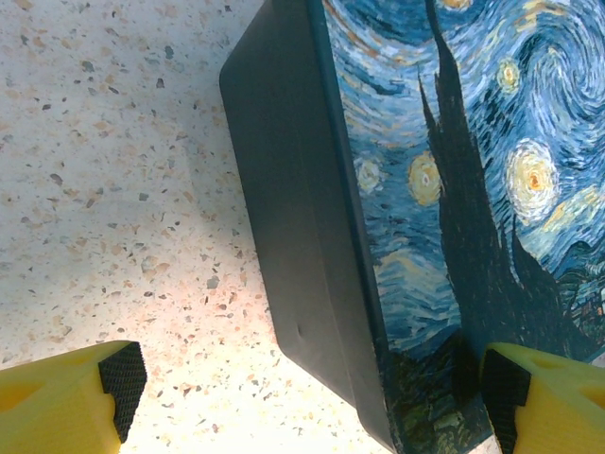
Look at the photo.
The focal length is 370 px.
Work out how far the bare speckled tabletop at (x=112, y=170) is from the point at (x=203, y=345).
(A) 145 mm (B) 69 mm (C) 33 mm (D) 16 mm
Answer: B
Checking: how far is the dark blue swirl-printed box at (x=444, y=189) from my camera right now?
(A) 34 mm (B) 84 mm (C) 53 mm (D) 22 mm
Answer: B
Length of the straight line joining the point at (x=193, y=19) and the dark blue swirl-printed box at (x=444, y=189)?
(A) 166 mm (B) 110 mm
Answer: B
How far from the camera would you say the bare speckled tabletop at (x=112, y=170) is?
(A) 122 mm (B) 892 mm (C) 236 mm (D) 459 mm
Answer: A
